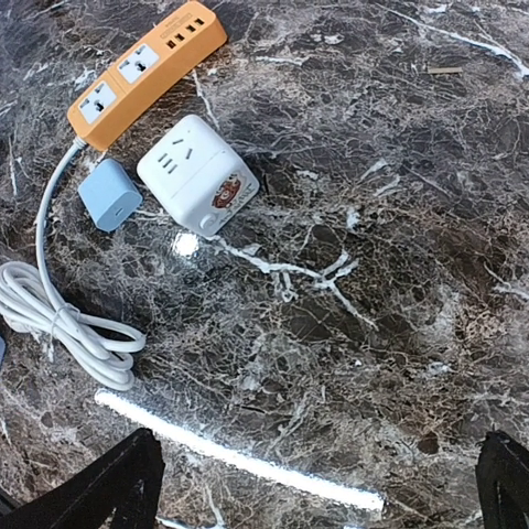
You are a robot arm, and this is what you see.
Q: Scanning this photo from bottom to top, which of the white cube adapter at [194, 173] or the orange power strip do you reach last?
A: the orange power strip
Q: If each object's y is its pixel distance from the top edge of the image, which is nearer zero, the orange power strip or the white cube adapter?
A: the orange power strip
